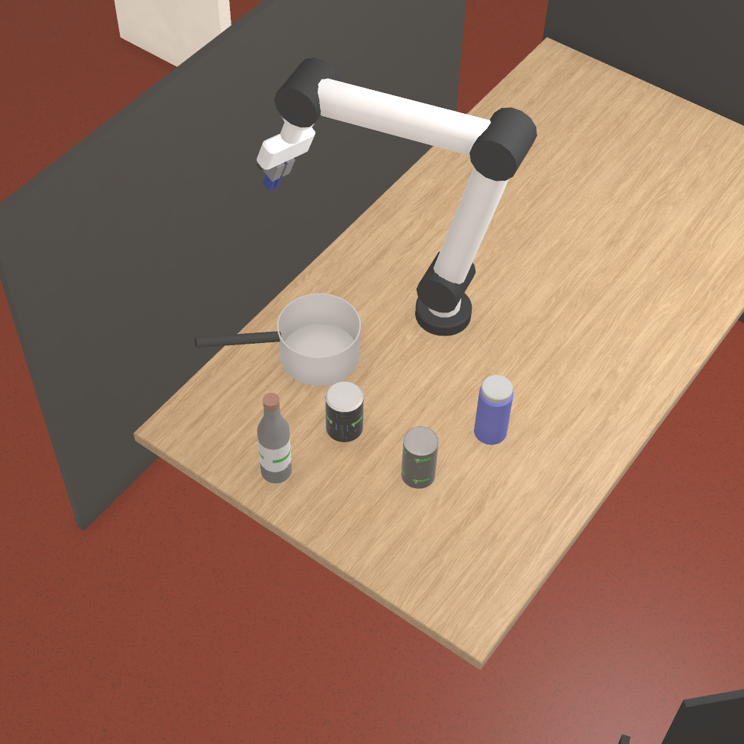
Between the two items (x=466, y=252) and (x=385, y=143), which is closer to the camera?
(x=466, y=252)

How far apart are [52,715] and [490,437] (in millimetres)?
1173

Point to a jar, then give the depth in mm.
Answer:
(493, 409), 2464 mm

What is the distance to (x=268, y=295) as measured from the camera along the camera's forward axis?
3350 mm

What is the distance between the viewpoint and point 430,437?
7.945 feet

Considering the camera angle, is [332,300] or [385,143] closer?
[332,300]

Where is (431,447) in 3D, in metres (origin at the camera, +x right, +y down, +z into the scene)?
(0.111, 0.140, 2.408)

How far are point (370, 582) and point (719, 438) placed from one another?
1347mm

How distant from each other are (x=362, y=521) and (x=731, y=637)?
1068 millimetres

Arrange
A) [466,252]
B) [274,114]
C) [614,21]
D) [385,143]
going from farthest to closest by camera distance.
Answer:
1. [385,143]
2. [614,21]
3. [274,114]
4. [466,252]

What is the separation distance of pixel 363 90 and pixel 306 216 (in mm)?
935

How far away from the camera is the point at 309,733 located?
284.3 centimetres

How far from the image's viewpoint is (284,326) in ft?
8.79

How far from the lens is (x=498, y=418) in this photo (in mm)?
2486

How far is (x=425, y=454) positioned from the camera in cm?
240.2

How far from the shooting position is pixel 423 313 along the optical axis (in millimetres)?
2723

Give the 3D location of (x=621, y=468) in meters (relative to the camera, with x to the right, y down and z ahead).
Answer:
(0.488, 0.188, 2.534)

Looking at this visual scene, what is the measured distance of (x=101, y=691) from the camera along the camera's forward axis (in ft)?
9.50

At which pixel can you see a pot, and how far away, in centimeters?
(309, 338), 271.5 centimeters
